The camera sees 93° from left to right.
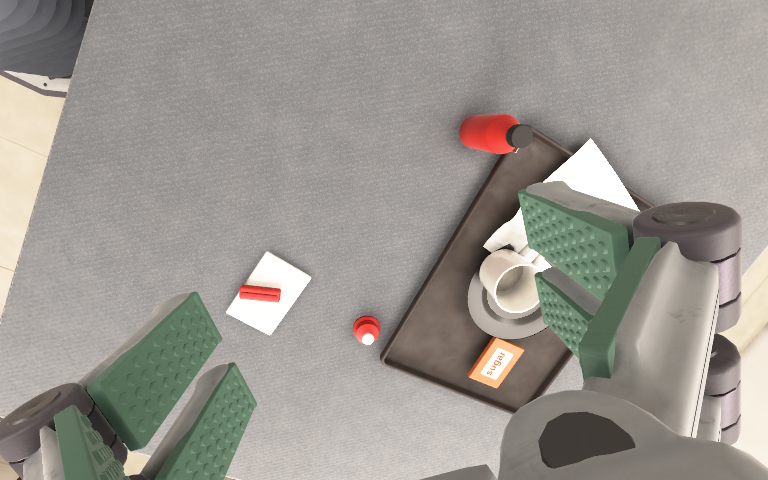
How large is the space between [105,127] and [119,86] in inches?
2.52

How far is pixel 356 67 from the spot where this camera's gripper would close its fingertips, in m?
0.51

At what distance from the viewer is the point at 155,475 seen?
9.6 cm

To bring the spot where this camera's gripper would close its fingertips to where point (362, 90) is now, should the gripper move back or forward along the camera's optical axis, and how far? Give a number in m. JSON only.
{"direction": "forward", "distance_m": 0.435}

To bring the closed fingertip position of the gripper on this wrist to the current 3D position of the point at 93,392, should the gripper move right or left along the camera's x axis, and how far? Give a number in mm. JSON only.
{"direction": "left", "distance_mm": 62}

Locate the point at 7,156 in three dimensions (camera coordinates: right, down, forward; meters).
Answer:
(-1.221, -0.271, 1.187)

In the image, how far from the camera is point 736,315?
67 mm

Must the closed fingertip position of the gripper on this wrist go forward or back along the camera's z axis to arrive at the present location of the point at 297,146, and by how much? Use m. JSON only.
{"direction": "forward", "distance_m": 0.450}

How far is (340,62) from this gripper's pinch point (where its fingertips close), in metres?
0.51

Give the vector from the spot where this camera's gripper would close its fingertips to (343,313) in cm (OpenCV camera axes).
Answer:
(-7.2, 11.3, 55.3)

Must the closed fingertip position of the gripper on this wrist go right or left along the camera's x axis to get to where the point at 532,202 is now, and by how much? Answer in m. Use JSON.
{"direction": "right", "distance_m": 0.046}

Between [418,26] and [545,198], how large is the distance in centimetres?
53.7

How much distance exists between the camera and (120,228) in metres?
0.58

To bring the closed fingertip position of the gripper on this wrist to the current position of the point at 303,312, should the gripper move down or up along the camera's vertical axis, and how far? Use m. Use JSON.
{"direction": "down", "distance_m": 0.109}

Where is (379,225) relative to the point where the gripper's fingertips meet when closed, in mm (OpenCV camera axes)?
(-5, -49, 507)

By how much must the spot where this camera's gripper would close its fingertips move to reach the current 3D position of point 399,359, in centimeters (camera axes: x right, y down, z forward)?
(3.3, 21.2, 59.5)

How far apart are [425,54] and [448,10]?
0.07 meters

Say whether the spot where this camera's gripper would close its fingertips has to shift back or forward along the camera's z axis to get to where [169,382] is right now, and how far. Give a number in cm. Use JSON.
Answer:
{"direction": "back", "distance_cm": 2.8}

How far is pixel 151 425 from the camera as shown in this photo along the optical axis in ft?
0.30

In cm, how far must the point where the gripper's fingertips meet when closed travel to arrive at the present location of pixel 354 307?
56.3
